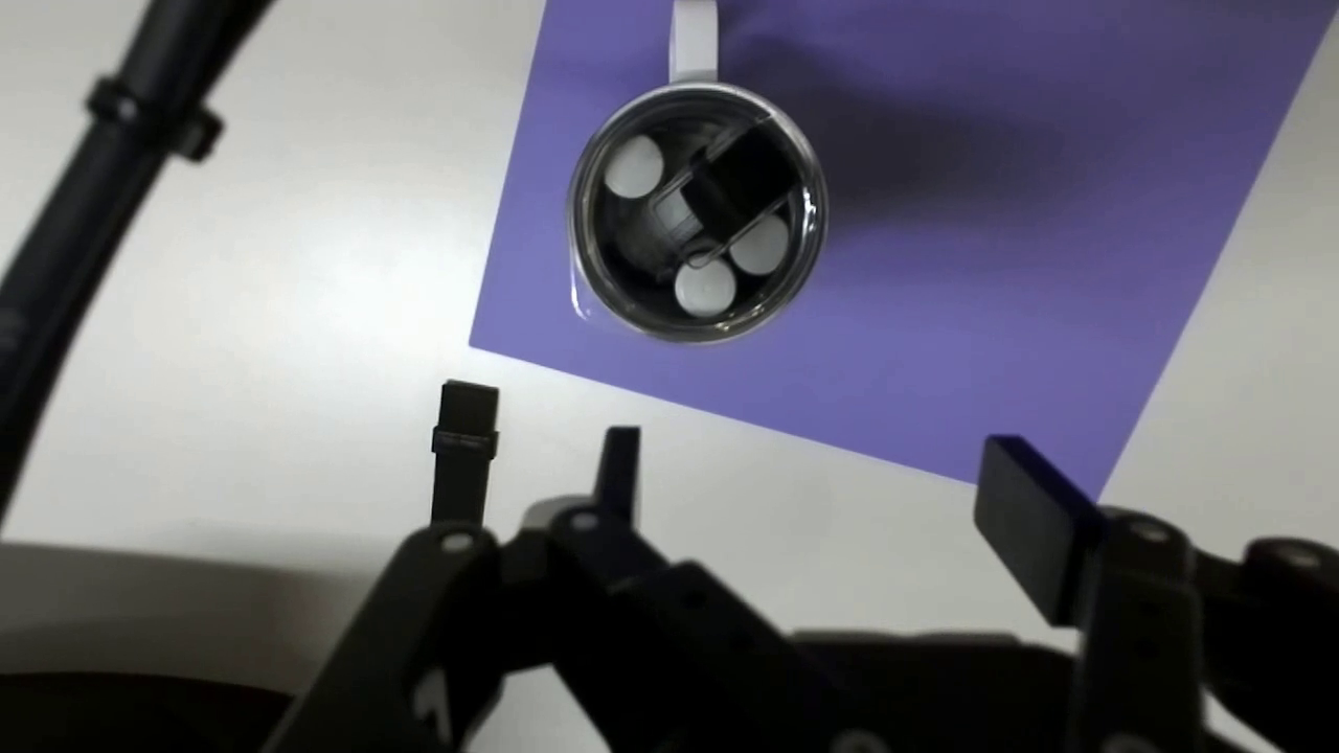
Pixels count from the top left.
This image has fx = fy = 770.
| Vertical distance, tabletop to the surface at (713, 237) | 0.118 m. |
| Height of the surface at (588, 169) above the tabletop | 0.103 m. |
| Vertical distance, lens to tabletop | 0.359 m. |
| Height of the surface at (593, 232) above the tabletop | 0.104 m. |
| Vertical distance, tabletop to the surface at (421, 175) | 0.000 m. |
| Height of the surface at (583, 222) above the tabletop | 0.105 m. |
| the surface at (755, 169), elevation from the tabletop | 0.113 m. |
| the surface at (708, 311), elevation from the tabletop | 0.118 m. |
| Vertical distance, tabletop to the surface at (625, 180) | 0.100 m. |
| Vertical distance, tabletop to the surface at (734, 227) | 0.118 m. |
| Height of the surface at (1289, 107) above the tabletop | 0.000 m. |
